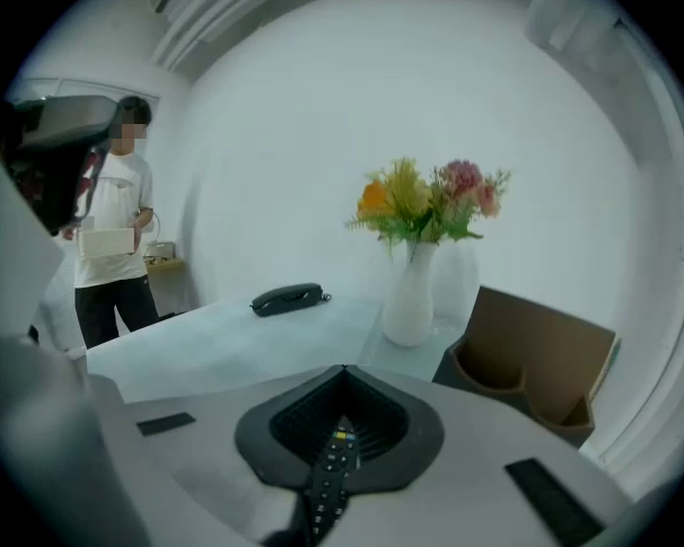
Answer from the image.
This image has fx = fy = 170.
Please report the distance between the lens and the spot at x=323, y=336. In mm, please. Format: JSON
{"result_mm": 332}
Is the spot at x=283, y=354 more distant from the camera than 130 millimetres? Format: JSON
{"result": true}
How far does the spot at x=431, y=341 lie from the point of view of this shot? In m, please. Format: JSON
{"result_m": 0.321}
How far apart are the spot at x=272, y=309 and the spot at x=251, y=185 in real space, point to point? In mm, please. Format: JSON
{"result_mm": 608}
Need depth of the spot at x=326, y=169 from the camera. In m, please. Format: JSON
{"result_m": 0.531}
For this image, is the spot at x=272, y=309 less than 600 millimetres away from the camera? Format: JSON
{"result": true}
